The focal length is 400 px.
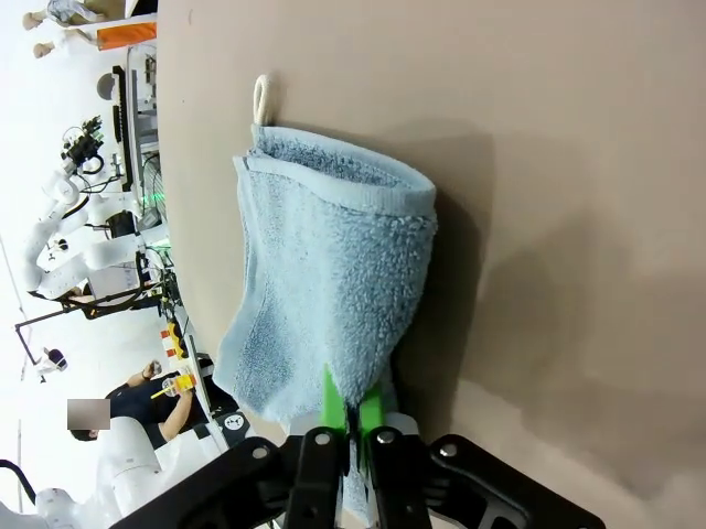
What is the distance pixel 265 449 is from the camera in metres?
0.097

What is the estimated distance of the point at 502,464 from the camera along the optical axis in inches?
3.45

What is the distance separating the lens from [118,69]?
1.154 metres

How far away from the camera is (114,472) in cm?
56.8

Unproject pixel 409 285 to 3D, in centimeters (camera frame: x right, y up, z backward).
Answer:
(1.8, -0.4, -12.5)

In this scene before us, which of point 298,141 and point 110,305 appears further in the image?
point 110,305

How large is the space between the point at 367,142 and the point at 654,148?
0.367 ft

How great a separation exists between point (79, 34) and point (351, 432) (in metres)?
4.484

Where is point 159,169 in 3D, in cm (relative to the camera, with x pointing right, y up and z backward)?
(-94.5, 50.0, -173.1)

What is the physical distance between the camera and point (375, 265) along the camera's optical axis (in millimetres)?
124

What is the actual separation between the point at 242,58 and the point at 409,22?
0.562 ft

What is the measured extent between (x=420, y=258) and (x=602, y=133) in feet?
0.216

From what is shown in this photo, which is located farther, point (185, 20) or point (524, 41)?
point (185, 20)

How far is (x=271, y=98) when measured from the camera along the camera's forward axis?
0.221 meters

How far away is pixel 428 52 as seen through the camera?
0.120m

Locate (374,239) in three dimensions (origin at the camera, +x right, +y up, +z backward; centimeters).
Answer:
(0.6, 1.0, -12.2)

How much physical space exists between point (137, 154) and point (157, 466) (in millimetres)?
1100

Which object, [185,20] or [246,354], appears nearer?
[246,354]

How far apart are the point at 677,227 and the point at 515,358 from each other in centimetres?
6.9

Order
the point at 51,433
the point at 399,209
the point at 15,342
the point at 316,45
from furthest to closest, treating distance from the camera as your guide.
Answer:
1. the point at 15,342
2. the point at 51,433
3. the point at 316,45
4. the point at 399,209

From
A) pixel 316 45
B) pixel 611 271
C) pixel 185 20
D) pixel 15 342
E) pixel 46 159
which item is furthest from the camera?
pixel 46 159

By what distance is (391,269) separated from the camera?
4.83 inches

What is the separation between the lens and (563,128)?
9.1 cm
